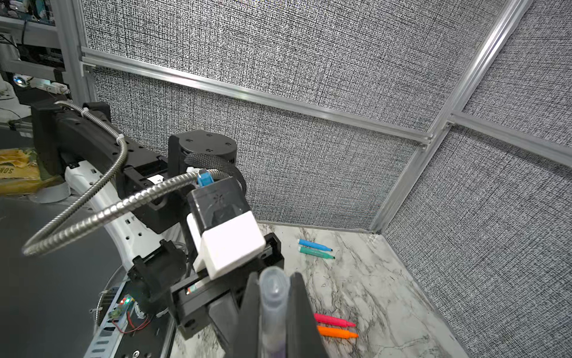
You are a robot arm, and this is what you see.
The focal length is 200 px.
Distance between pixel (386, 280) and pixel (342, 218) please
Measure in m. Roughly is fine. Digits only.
0.27
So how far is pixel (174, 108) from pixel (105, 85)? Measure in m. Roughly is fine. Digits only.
0.17
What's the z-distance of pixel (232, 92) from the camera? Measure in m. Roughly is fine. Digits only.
0.54
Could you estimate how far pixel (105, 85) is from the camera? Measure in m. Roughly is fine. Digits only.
0.52
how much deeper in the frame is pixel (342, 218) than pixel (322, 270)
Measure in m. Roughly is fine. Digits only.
0.25
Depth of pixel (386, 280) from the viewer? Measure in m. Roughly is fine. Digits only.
0.63
